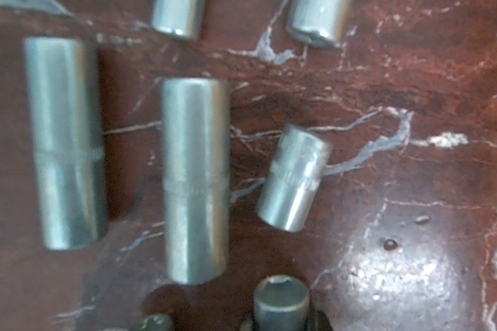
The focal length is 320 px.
> Grasp planning: width of the short socket at pixel (x=302, y=150)? [millimetres] Tell me briefly.
13 millimetres or so.
> Estimate the actual length of the short socket at pixel (x=302, y=150). [millimetres] Tell me briefly.
Around 25 millimetres long.
